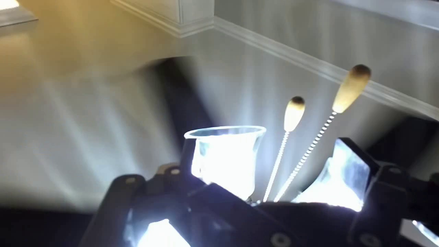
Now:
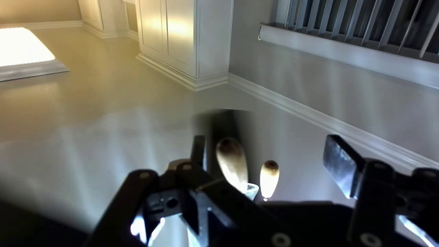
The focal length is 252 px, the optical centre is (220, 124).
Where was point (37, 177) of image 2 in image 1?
[28, 134]
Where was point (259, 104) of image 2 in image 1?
[247, 50]
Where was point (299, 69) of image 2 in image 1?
[289, 10]
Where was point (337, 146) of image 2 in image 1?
on the gripper
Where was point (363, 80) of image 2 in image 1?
[354, 20]
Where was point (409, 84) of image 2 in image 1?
[400, 23]
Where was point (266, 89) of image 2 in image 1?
[254, 33]
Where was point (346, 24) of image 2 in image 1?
out of view
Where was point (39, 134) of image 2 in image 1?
[20, 91]
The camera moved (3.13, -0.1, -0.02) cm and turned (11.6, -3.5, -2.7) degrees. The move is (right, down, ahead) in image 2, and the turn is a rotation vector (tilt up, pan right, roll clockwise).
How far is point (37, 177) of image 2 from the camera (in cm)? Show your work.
In image 1: (28, 134)
Lens distortion: small
Without the rotation = (28, 134) rotated by (-11.6, 3.5, 2.7) degrees = (46, 176)
Shift in x = 46 − 37 = 9 px, too small to triangulate
Depth by eye ≈ 88.3 cm
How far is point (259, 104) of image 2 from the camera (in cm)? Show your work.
In image 1: (247, 50)
Lens distortion: small
Without the rotation = (247, 50) rotated by (-11.6, 3.5, 2.7) degrees = (264, 104)
Shift in x = 264 − 259 = 5 px, too small to triangulate
Depth by eye ≈ 152.0 cm
